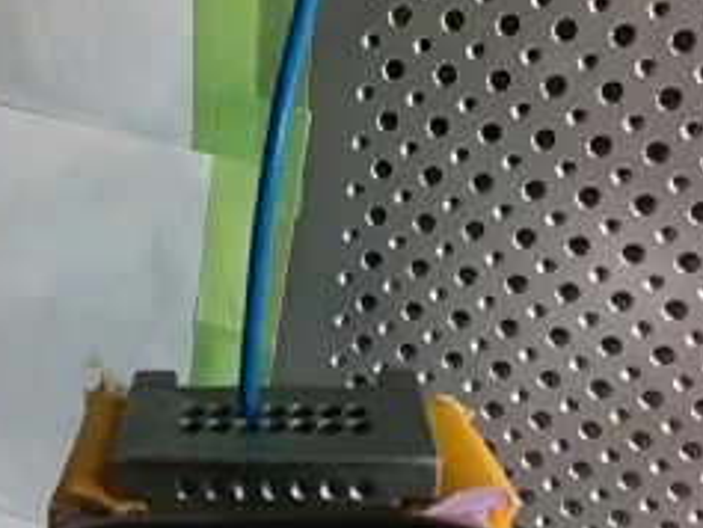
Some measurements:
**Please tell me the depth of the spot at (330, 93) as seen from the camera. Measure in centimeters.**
36.5

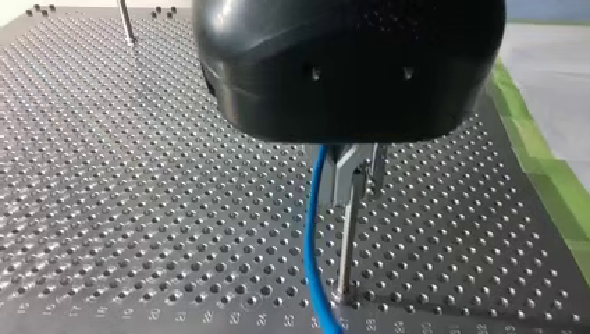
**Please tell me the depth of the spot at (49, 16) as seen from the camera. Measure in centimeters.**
79.3

